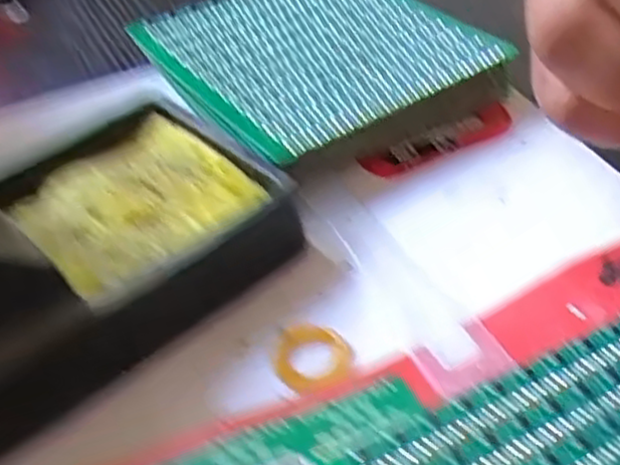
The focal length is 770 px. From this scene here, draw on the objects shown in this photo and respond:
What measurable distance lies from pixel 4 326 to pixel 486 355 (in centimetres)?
10.8

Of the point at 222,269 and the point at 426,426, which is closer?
the point at 426,426

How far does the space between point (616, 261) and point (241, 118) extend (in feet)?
0.39

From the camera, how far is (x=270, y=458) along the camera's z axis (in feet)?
0.54

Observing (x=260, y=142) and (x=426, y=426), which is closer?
(x=426, y=426)

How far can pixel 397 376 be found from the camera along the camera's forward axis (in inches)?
7.27

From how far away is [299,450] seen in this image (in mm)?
166

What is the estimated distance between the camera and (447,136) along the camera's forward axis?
0.26 m

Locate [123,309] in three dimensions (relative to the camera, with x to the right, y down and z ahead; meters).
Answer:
(-0.043, 0.018, 0.188)

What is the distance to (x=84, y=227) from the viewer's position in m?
0.21

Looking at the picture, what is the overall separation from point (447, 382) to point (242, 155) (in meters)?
0.09

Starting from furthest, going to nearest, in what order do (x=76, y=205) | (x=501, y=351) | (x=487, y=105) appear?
1. (x=487, y=105)
2. (x=76, y=205)
3. (x=501, y=351)

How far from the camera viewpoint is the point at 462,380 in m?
0.18

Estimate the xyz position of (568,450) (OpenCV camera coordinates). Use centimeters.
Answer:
(5.5, 4.7, 15.7)

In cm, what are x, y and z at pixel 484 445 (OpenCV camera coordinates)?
(3.7, 4.5, 15.9)

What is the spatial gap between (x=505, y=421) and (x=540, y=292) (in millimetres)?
43

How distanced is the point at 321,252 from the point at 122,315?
58 mm

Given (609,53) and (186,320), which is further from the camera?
(186,320)

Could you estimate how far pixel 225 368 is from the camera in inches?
7.75

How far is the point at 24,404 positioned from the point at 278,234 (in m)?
0.07

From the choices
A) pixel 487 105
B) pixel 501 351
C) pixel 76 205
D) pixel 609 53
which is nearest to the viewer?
pixel 609 53

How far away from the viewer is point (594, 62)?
5.94 inches

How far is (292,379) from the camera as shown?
0.19m
